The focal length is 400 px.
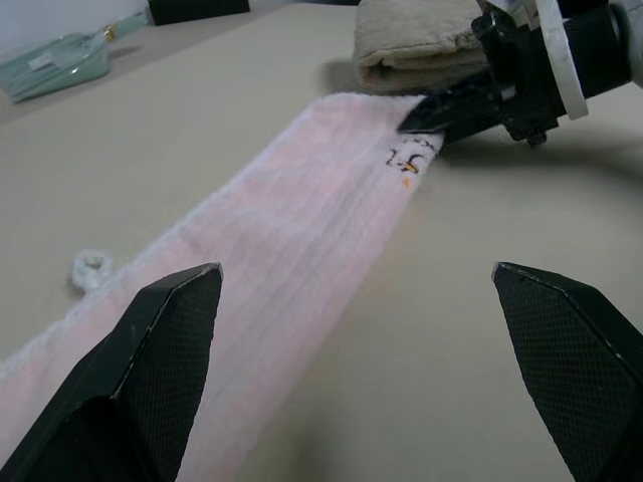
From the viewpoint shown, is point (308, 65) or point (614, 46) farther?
point (308, 65)

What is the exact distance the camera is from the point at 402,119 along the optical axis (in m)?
0.295

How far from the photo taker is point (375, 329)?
17.5 centimetres

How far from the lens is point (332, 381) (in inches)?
6.21

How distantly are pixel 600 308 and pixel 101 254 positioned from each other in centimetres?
23.4

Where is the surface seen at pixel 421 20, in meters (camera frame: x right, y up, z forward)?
(0.084, 0.188, 0.334)

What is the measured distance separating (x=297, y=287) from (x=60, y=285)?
0.129 meters

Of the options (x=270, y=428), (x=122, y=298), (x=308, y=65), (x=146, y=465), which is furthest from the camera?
(x=308, y=65)

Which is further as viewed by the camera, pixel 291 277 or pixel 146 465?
pixel 291 277

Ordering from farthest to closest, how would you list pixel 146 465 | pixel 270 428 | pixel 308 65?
pixel 308 65, pixel 270 428, pixel 146 465

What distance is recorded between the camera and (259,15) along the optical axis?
70.8cm

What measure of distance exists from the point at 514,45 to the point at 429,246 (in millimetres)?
129

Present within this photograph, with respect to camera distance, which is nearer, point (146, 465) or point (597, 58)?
point (146, 465)

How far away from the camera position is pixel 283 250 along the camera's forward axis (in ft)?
0.691

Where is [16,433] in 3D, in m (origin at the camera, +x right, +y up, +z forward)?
(-0.116, -0.073, 0.150)

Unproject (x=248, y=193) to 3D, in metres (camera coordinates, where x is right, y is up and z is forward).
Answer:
(-0.046, 0.031, 0.251)

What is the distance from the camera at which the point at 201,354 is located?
8.7cm

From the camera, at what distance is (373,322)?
0.582 ft

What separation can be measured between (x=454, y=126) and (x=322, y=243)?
130 millimetres

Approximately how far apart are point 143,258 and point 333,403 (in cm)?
12.9

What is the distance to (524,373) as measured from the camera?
89 mm

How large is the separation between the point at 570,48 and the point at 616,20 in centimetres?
2.6

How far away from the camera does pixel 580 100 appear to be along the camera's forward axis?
0.713 ft
